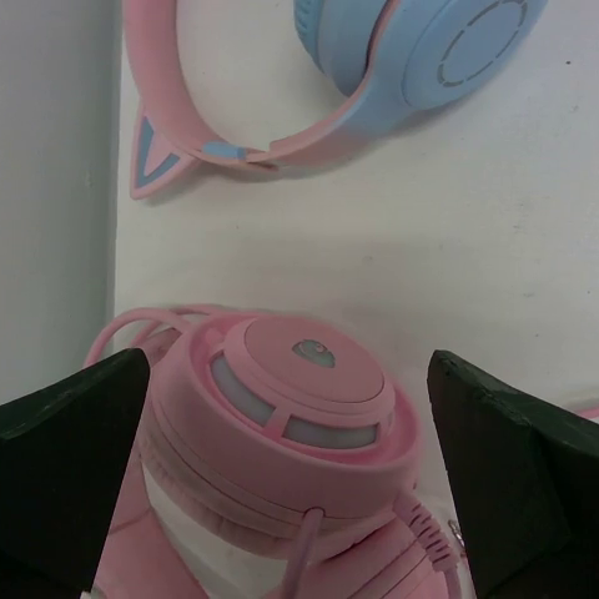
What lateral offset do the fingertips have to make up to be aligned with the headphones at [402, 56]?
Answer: Maybe 38 millimeters to the right.
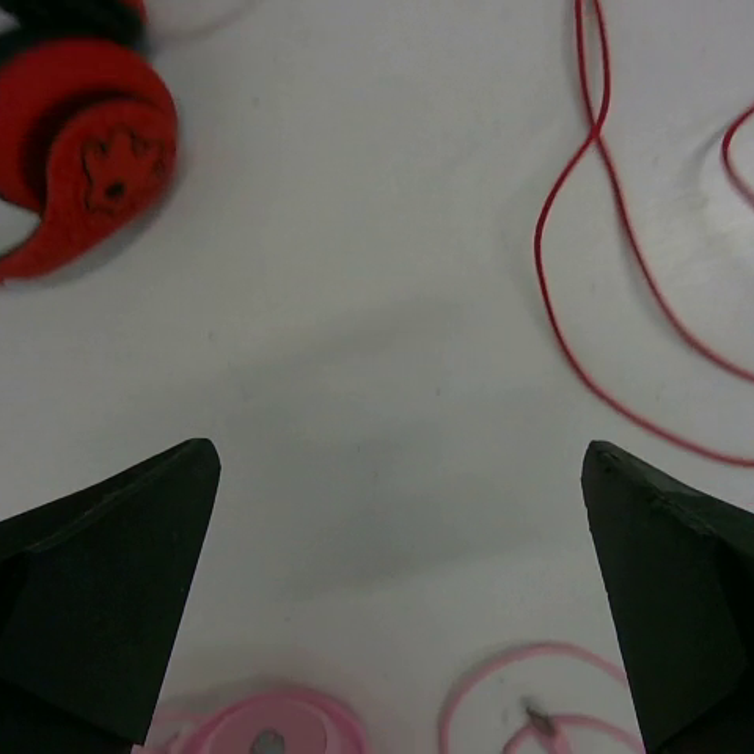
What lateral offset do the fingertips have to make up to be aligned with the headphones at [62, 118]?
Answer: Maybe 137 millimeters to the left.
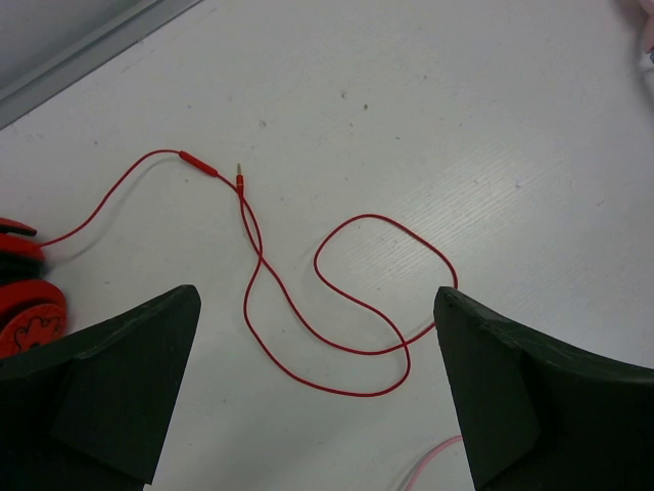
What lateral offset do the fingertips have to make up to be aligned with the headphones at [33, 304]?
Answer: Maybe 252 millimeters to the left.
